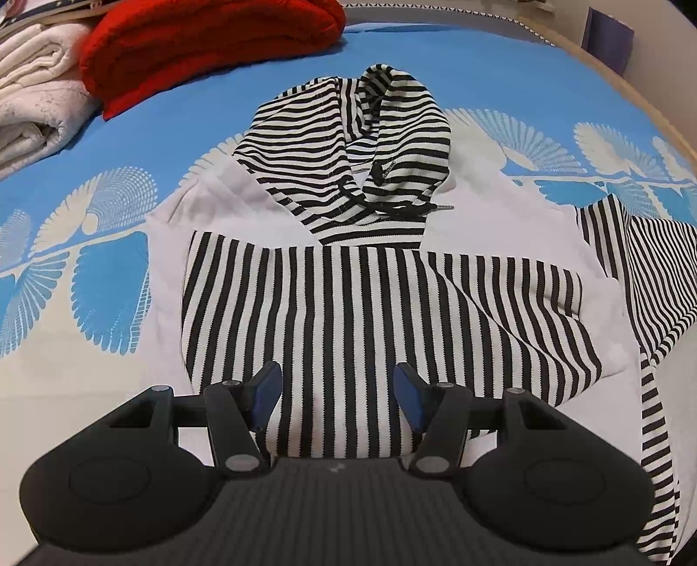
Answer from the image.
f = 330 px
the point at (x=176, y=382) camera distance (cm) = 24.5
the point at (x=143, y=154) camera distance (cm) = 41.9
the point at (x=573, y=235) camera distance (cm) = 30.3
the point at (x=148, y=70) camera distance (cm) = 47.6
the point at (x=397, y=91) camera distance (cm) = 34.1
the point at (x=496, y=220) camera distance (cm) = 31.1
